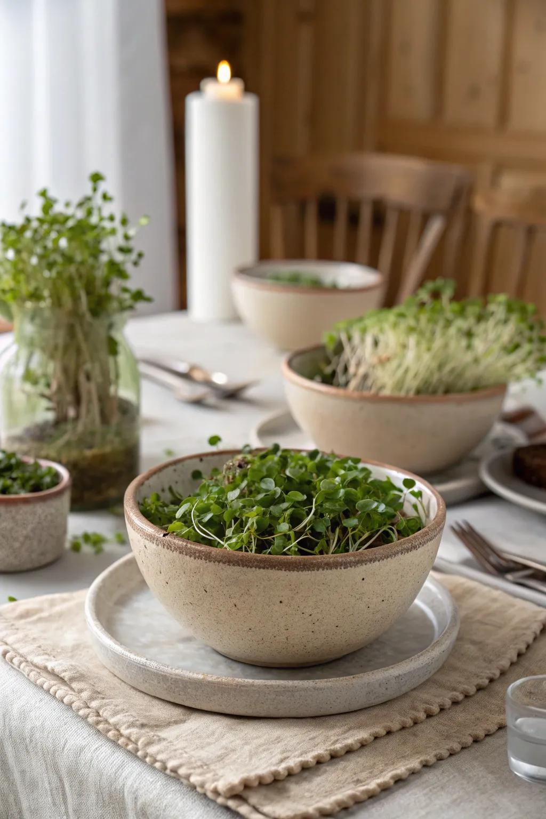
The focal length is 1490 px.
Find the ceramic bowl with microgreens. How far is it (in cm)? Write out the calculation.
Position in the image: (284, 549)
Edges: (129, 539), (434, 557)
Span in pixels = √((434 - 129)² + (557 - 539)²) = 306 px
Physical span ≈ 15.2 cm
Depth = focal length · physical span / span in pixels = 1490 · 15.2 / 306 = 74.0 cm
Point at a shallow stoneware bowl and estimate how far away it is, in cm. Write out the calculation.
Position in the image: (279, 584)
Edges: (137, 562), (414, 599)
Span in pixels = √((414 - 137)² + (599 - 562)²) = 279 px
Physical span ≈ 13.7 cm
Depth = focal length · physical span / span in pixels = 1490 · 13.7 / 279 = 73.2 cm
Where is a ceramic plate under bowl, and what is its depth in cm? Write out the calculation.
Position in the image: (249, 685)
Edges: (95, 643), (439, 666)
Span in pixels = √((439 - 95)² + (666 - 643)²) = 345 px
Physical span ≈ 17.5 cm
Depth = focal length · physical span / span in pixels = 1490 · 17.5 / 345 = 75.6 cm
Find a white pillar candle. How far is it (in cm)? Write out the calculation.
Position in the image: (220, 191)
Edges: (213, 319), (225, 63)
Span in pixels = √((225 - 213)² + (319 - 63)²) = 256 px
Physical span ≈ 27.6 cm
Depth = focal length · physical span / span in pixels = 1490 · 27.6 / 256 = 160.6 cm
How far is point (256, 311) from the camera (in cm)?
139.5
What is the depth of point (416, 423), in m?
1.004
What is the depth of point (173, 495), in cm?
82.7
